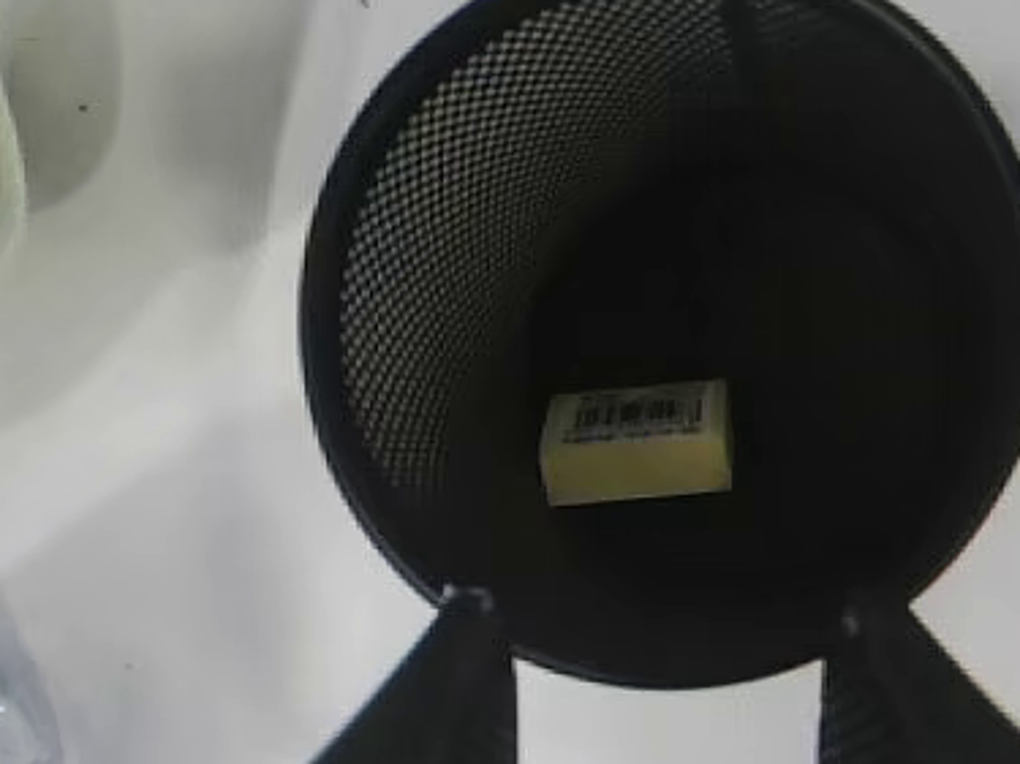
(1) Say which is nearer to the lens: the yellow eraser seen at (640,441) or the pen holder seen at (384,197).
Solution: Of the yellow eraser seen at (640,441) and the pen holder seen at (384,197), the camera is closer to the pen holder.
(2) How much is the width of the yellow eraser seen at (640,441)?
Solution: From the image, the width of the yellow eraser seen at (640,441) is estimated at 3.2 cm.
